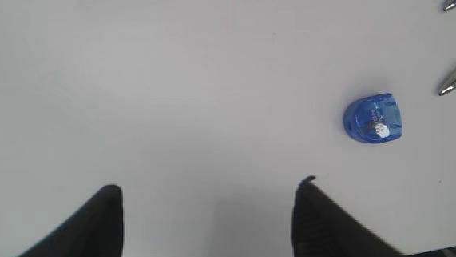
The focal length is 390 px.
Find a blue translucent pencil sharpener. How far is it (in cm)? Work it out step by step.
Pixel: (372, 121)
Endpoints: (366, 98), (377, 142)
Apparent size = √((377 - 366)² + (142 - 98)²) = 45 px
Actual size ≈ 3.5 cm
Depth = focal length · actual size / apparent size = 390 · 3.5 / 45 = 30.3 cm
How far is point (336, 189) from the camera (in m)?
0.319
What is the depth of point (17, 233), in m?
0.310
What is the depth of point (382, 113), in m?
0.301
